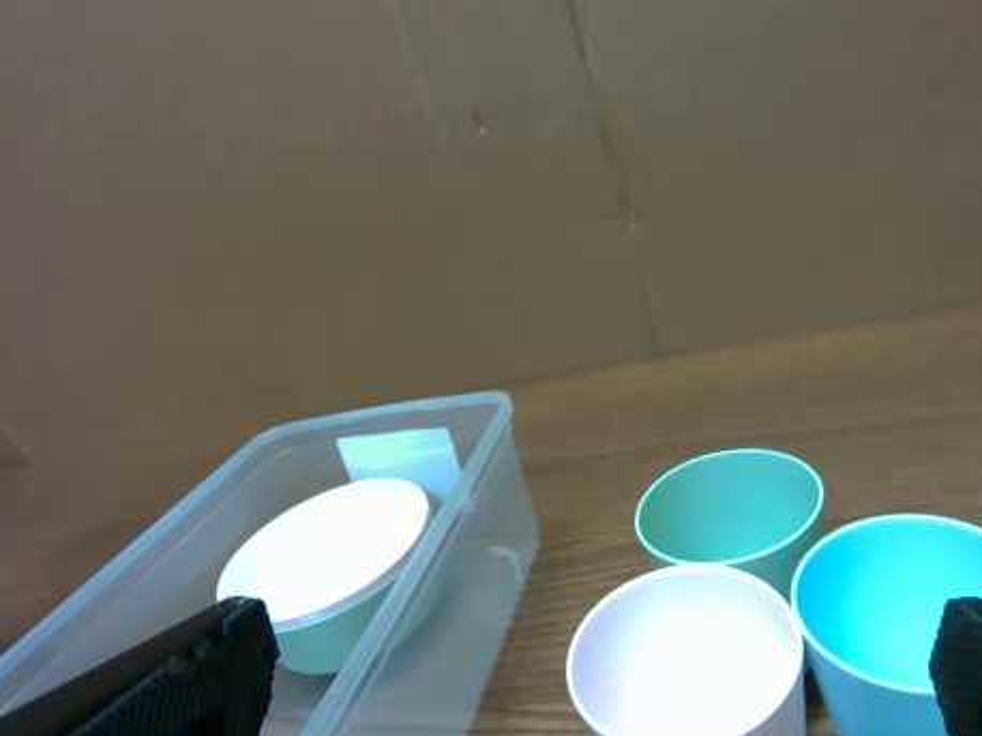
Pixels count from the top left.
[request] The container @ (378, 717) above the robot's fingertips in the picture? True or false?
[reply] false
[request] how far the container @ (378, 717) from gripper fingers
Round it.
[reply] about 19 centimeters
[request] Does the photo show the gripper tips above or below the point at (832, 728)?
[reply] above
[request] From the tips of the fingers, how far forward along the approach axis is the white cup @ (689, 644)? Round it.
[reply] about 11 centimeters
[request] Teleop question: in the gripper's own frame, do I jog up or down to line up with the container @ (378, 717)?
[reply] down
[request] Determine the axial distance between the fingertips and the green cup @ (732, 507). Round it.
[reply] about 20 centimeters
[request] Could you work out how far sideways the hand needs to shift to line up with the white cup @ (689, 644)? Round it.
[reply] 3 centimeters to the right
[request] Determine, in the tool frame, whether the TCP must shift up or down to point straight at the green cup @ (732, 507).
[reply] down
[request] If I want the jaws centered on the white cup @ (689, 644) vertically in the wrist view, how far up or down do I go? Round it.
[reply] 11 centimeters down
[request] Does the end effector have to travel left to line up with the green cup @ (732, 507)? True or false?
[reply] false
